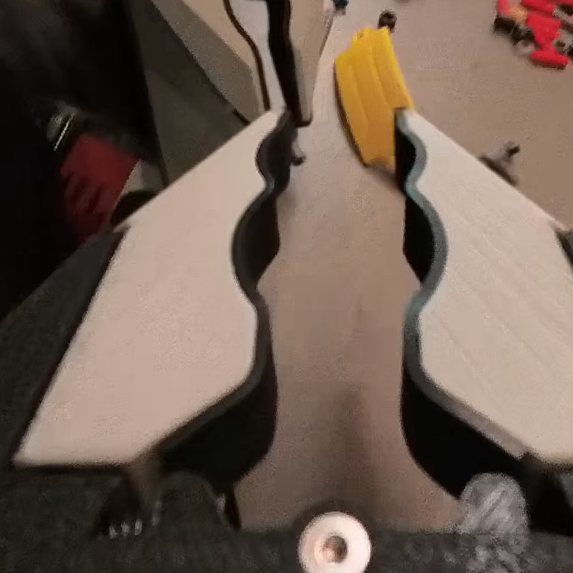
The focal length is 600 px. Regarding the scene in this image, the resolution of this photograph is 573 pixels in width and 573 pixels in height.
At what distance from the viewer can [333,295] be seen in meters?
0.186

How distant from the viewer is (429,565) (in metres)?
0.056

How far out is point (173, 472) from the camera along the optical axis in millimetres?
71

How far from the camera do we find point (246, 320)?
83 millimetres

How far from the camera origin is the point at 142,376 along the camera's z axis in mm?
78

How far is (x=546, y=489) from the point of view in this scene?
65 mm

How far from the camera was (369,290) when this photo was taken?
0.615 ft

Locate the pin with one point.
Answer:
(300,159)
